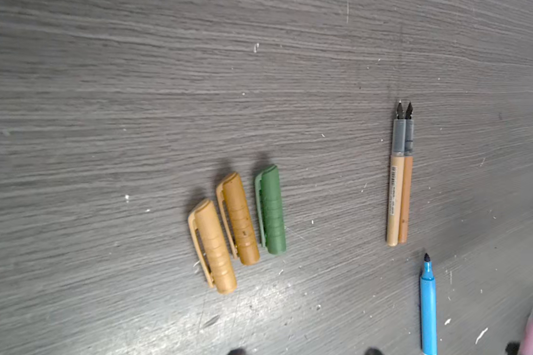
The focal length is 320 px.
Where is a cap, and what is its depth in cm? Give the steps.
Location: (238, 220)
Edge pixels: (226, 176), (248, 265)
Apparent size = √((248 − 226)² + (265 − 176)²) = 92 px
Physical size ≈ 5.7 cm
Distance from the camera = focal length × physical size / apparent size = 320 × 5.7 / 92 = 19.8 cm
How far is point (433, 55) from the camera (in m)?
0.31
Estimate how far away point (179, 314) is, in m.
0.20
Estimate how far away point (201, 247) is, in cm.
20.2
